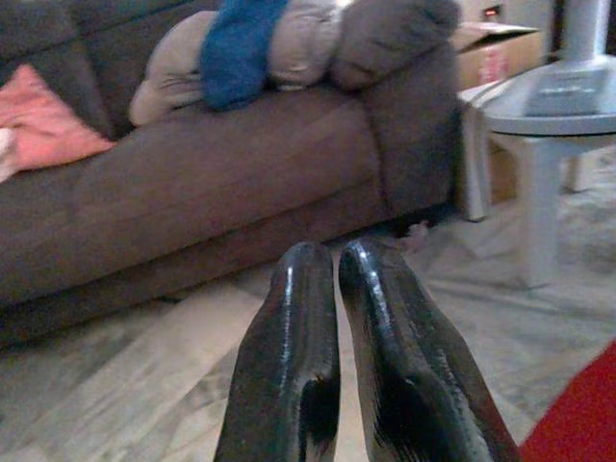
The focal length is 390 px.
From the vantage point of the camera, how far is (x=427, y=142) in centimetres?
91.3

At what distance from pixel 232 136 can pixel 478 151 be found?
22.49 inches

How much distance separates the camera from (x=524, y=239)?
78.6cm

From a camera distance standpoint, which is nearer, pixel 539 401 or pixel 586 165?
pixel 539 401

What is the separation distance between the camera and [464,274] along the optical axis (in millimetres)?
899

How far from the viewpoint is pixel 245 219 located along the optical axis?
3.010 feet

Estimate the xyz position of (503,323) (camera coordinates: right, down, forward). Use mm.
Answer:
(394, 189, 786)

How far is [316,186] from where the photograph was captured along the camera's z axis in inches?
35.39

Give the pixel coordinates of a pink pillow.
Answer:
(44, 115)

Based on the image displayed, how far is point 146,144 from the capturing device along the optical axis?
0.913 m

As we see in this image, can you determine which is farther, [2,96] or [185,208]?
[2,96]

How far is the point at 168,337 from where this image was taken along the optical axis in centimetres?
100.4

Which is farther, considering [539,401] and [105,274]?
[105,274]

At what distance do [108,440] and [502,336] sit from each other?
84.0 cm

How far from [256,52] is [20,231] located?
0.664 meters

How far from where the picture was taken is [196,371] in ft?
2.914

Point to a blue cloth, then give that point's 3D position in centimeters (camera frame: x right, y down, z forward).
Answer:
(241,48), at (-15.4, -40.7, 86.2)

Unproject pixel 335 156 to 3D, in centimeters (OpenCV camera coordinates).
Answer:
(5.7, -16.7, 87.1)

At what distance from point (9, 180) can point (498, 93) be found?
1.186 metres
